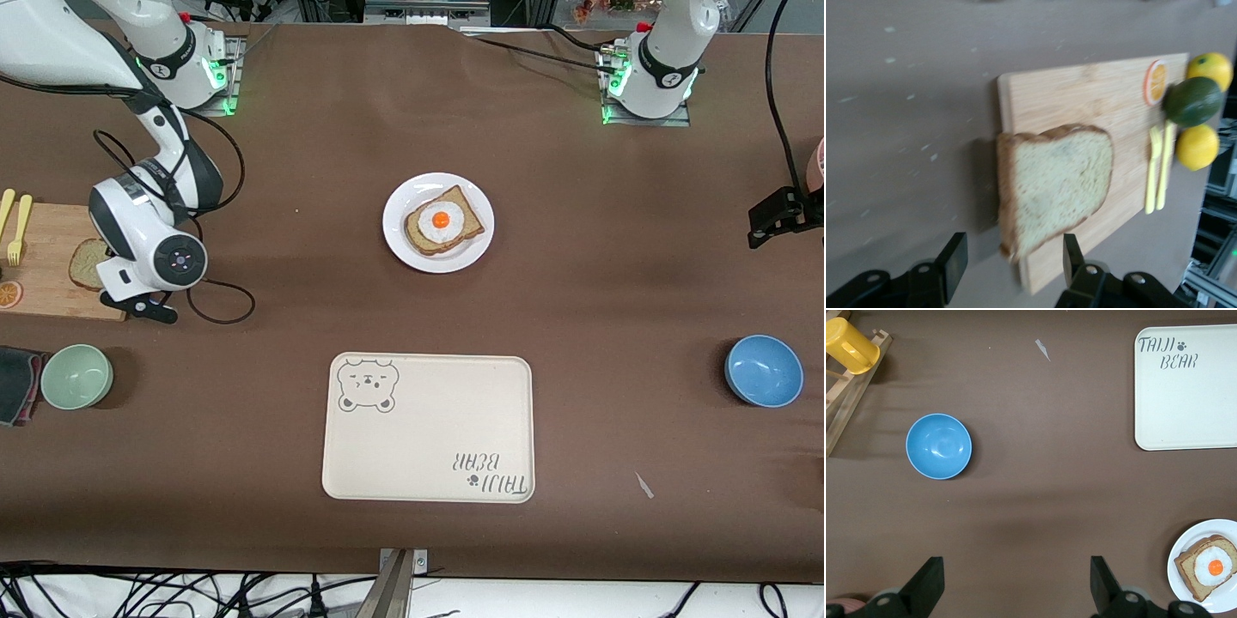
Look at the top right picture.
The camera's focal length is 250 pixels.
Before grasping the wooden cutting board at (1083, 96), what lateral and vertical alignment move is needed in metres? Reply in plain English.
Answer:
You'd go 0.06 meters right and 0.11 meters up.
Forward distance along the gripper's pointing direction, fingertips to the wooden cutting board at (1083, 96) in metres? Reply in plain English.
Answer:
0.10 meters or so.
